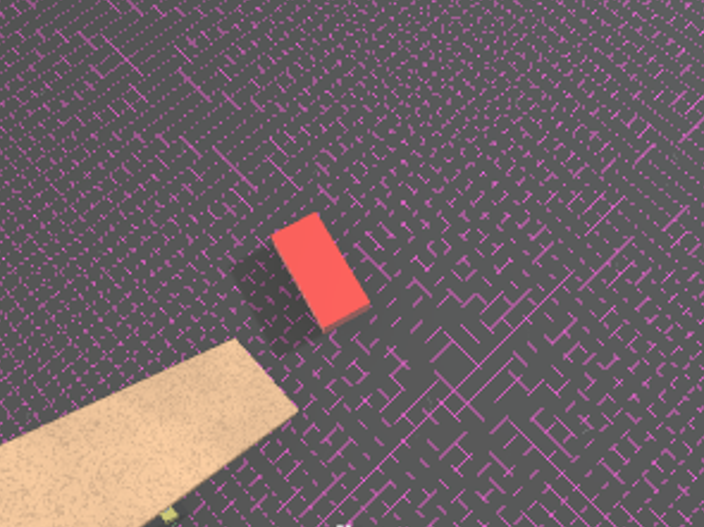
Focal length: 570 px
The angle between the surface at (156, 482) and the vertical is 41°.
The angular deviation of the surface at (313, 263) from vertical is 90°.
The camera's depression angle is 72°.
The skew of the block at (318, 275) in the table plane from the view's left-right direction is 60°.
